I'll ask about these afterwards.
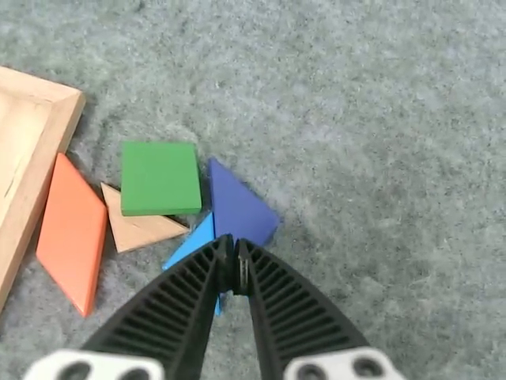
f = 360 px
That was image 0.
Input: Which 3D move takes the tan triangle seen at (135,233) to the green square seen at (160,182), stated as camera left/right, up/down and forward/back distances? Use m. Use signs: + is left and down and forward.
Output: -0.011, -0.023, 0.001
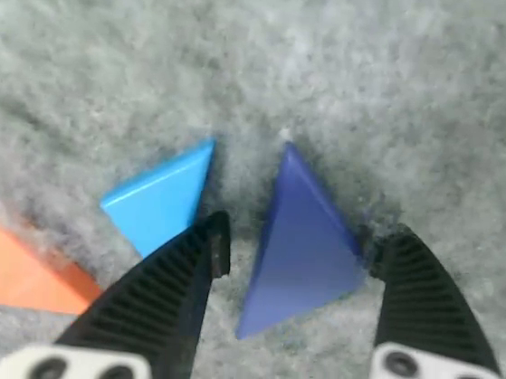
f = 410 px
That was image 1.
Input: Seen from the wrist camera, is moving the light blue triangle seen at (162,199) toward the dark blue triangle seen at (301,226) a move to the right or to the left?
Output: right
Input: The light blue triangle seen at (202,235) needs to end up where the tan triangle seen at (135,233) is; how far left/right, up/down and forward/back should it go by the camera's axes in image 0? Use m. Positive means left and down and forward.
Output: 0.030, -0.002, -0.004
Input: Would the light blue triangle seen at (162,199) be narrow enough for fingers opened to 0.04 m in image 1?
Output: yes
